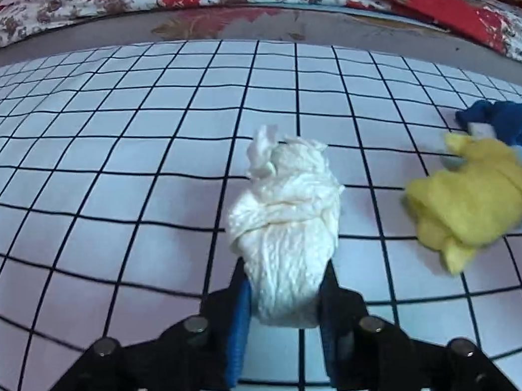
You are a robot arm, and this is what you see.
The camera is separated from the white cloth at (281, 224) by 10.5 cm.
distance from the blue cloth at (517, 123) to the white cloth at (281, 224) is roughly 22.1 cm
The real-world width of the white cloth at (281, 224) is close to 4.2 cm.
